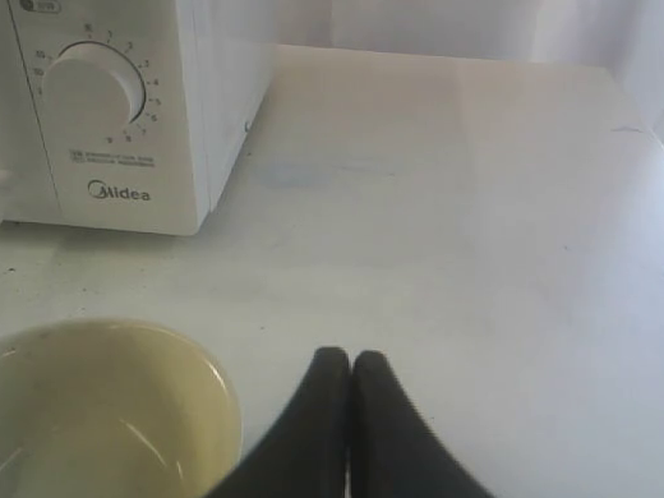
- Judging from the image, how far is the spot at 543,165 from the spot at 655,405? In inches, please.
- 9.9 in
- Less than 9.1 in from the camera: is that where the spot at 475,461 is? Yes or no?
- No
- Estimate the distance that separates the spot at 8,213 and the spot at 497,148. In inches, please.
- 14.8 in
- How far off is the spot at 655,405 from whoever took this picture? In inches, please.
- 12.4 in
